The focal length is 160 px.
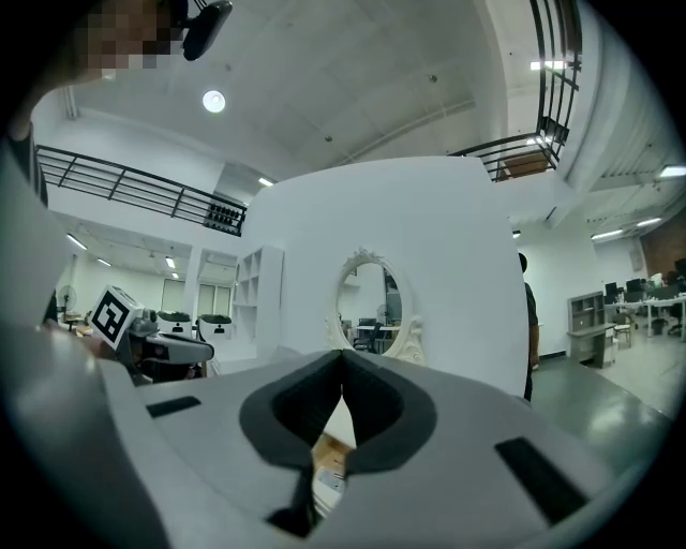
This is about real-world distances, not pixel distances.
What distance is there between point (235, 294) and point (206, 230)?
189.4 centimetres

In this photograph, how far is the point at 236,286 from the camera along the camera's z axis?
2.008 m

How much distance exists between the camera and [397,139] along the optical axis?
391.9cm

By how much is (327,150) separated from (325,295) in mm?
5261

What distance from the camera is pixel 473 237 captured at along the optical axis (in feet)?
2.156

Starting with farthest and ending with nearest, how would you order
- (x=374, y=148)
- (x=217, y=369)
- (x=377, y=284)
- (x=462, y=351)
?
(x=374, y=148) → (x=217, y=369) → (x=377, y=284) → (x=462, y=351)

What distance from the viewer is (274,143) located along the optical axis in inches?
158.89

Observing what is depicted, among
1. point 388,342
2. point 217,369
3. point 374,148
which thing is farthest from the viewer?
point 374,148

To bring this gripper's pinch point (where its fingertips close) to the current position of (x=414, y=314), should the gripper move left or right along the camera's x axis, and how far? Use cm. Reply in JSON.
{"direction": "right", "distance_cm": 37.3}

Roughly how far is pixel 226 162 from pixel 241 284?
3977 millimetres

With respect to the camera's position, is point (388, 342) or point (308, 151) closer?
point (388, 342)

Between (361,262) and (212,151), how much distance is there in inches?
194.26

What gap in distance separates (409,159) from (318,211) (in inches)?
35.16

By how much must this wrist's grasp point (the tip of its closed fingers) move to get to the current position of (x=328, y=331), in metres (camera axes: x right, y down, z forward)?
(-0.087, 0.346, 0.947)

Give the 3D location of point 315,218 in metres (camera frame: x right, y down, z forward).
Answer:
(-0.254, -0.519, 1.478)

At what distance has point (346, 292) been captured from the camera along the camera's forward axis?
1076 mm

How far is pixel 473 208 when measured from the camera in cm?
66.8

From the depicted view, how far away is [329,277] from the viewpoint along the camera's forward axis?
1.207 m

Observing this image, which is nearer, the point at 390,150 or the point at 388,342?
the point at 388,342

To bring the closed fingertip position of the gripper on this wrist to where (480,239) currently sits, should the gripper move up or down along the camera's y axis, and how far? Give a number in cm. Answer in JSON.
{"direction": "up", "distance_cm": 21.4}

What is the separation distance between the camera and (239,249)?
3099mm

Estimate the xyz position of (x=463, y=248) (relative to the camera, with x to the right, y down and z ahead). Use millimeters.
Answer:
(593, -121, 680)

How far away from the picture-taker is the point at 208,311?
5.768 meters

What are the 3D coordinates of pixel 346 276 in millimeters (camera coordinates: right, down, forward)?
(29, 21, 1074)

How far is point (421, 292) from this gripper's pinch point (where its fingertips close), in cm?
79.0

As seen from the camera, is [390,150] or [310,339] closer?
[310,339]

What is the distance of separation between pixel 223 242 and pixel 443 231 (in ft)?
12.377
